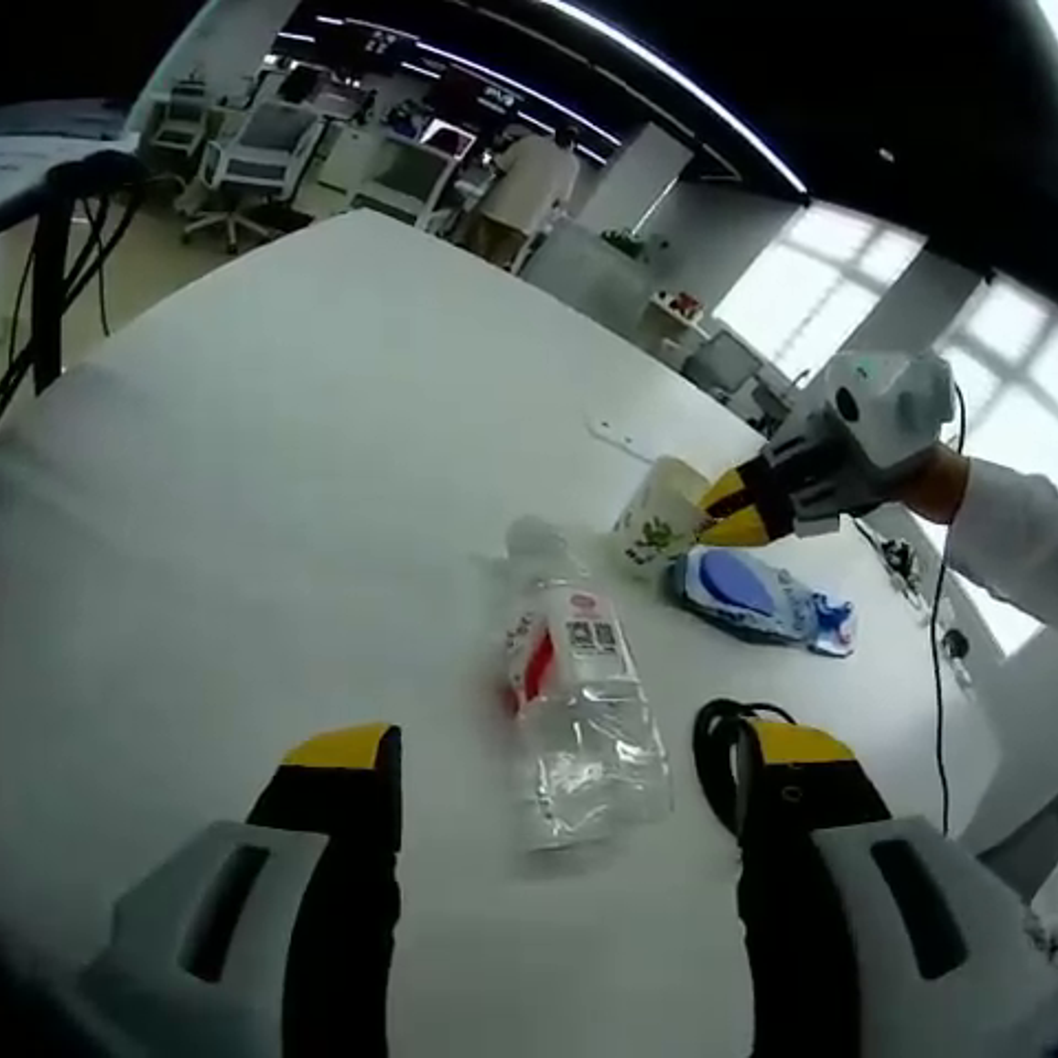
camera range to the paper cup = 0.328 m
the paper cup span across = 0.053 m
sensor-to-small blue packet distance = 0.426 m
